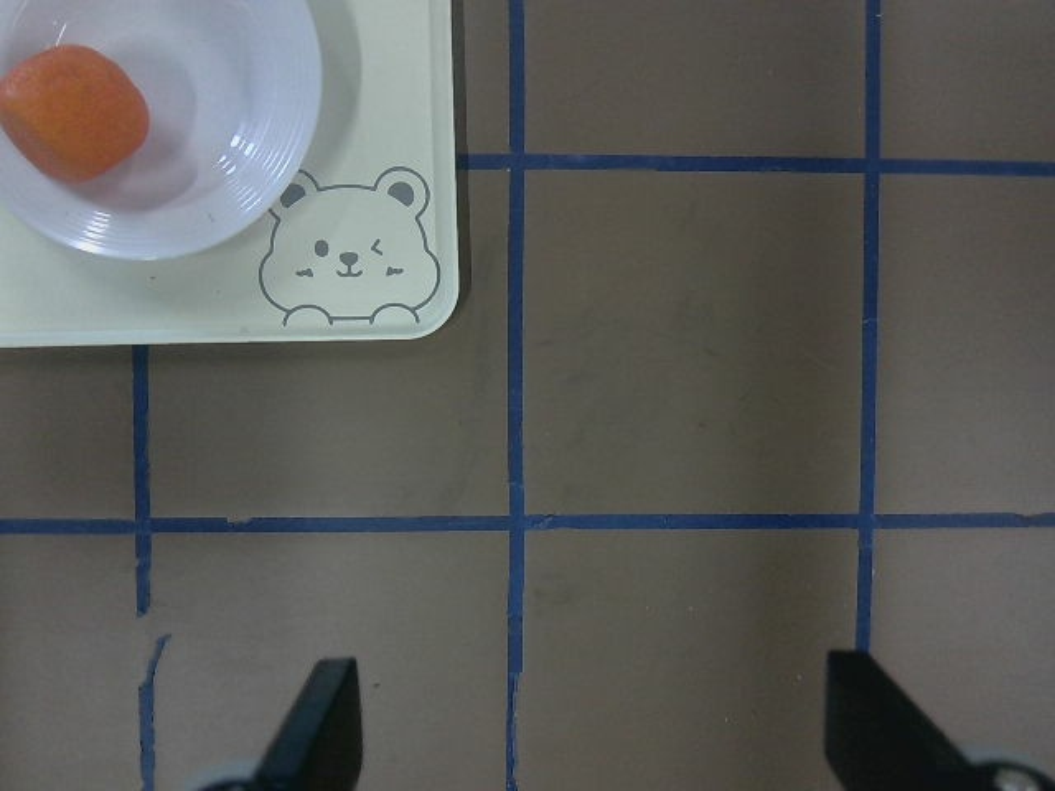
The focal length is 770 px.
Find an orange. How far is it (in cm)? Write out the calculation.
Location: (75, 114)
Endpoints: (19, 151), (124, 72)
Size in pixels = √((124 − 19)² + (151 − 72)²) = 131 px
Real size ≈ 7.5 cm
Depth = focal length × real size ÷ size in pixels = 770 × 7.5 ÷ 131 = 44.1 cm
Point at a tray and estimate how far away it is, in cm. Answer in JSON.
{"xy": [365, 218], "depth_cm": 50.0}
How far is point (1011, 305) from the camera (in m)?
0.520
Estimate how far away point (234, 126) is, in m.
0.494
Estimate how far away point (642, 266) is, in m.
0.510
